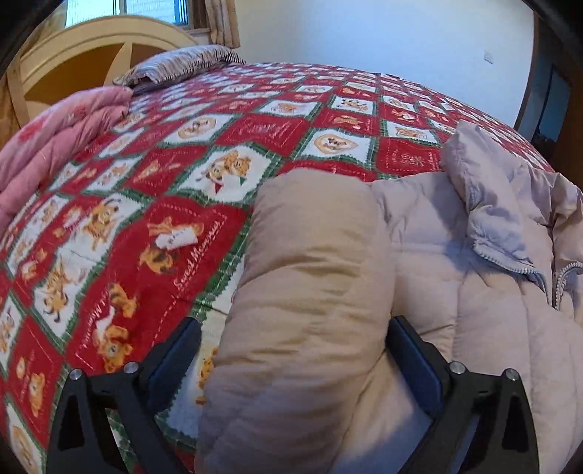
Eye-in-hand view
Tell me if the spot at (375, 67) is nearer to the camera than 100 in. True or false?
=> True
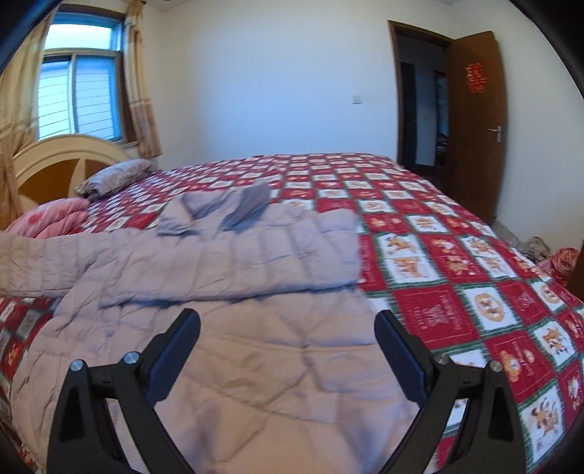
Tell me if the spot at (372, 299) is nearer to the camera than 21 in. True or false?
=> True
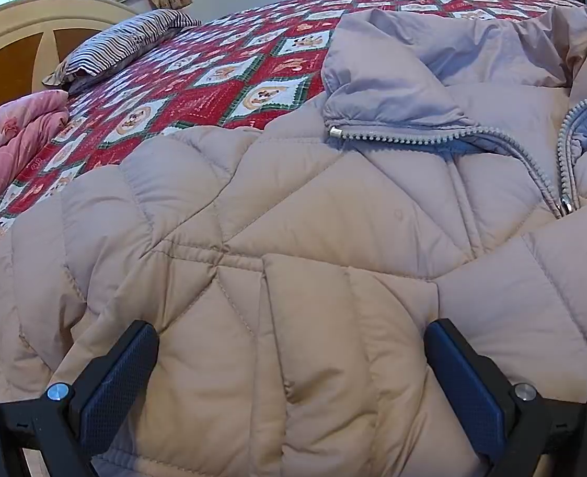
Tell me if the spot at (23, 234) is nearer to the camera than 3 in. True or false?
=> False
